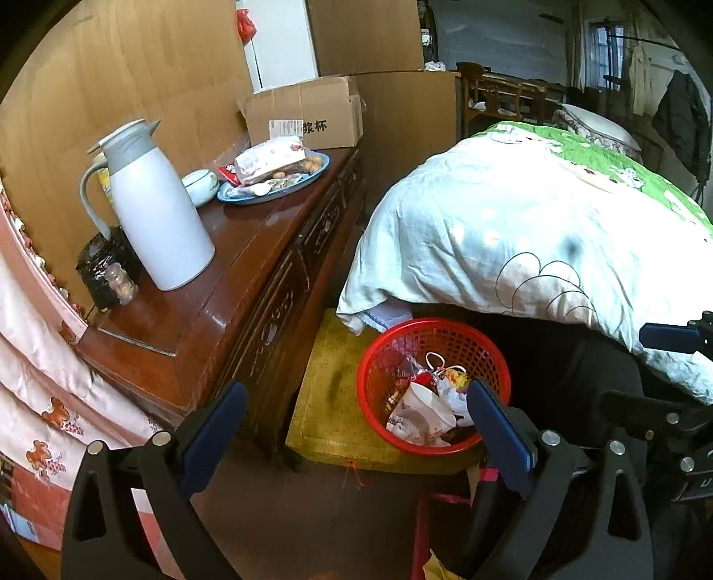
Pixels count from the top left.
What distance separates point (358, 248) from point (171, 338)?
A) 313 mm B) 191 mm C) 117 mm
A) 313 mm
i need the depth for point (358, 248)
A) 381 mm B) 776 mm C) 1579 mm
A) 381 mm
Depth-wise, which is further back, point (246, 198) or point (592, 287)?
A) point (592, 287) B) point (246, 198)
B) point (246, 198)
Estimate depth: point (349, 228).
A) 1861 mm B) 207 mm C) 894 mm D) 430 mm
C) 894 mm
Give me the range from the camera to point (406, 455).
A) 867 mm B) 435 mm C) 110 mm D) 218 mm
B) 435 mm
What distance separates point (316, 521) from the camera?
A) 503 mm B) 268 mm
A) 503 mm
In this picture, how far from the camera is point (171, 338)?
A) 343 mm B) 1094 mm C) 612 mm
A) 343 mm
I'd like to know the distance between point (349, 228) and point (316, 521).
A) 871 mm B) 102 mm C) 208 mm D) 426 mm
A) 871 mm
